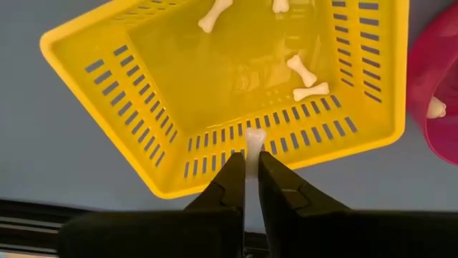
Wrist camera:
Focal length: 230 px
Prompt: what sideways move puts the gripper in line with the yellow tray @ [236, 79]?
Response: 6 millimeters to the left.

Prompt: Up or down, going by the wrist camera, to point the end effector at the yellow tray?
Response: Up.

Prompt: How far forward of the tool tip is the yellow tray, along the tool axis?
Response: 72 millimeters.

